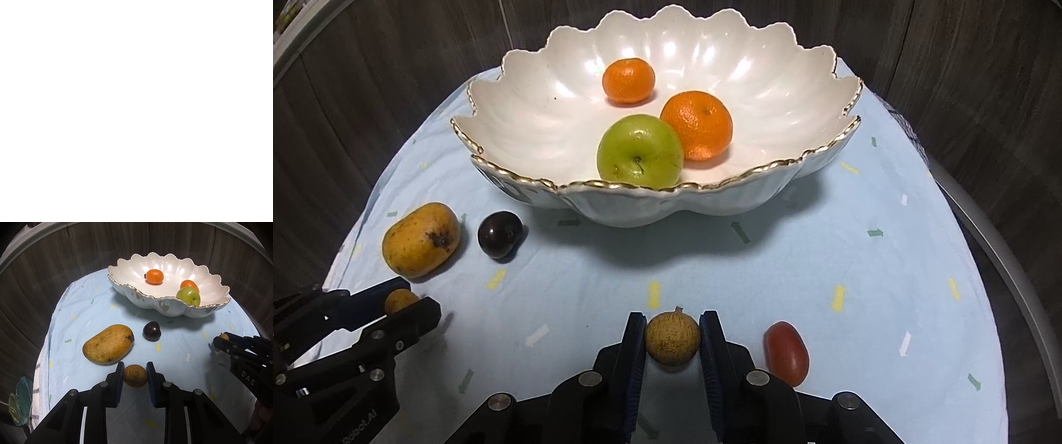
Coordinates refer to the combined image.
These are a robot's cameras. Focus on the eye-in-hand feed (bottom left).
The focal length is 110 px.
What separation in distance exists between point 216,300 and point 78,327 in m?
0.295

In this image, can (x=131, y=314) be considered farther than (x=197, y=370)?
Yes

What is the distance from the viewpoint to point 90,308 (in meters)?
0.212

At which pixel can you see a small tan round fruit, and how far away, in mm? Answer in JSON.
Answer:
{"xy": [135, 376], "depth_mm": 100}

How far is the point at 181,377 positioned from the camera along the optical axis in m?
0.128

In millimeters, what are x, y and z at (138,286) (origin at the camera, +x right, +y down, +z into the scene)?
(8, -127, 239)

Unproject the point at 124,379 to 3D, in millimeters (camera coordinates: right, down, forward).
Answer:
(-12, 45, 106)

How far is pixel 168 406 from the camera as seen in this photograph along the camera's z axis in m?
0.054

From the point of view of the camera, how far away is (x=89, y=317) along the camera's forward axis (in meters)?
0.197

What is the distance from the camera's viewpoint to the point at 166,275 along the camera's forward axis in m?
0.272

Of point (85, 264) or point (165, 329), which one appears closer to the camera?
point (165, 329)

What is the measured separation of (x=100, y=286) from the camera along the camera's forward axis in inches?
10.34

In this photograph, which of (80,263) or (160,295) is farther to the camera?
(80,263)

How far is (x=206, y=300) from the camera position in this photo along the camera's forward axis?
0.631 ft

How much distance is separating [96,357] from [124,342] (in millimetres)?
42

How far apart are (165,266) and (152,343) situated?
269mm

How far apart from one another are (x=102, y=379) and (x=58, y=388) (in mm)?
82

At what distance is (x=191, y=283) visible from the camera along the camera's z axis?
18.1 cm
